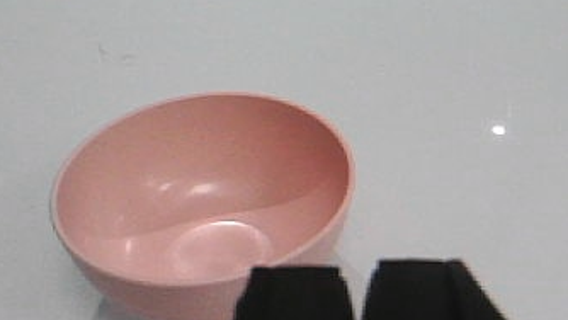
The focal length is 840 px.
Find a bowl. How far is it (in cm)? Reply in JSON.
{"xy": [198, 189], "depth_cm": 42.5}
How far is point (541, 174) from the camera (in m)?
0.466
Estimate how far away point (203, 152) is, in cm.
42.7
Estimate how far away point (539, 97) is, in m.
0.528
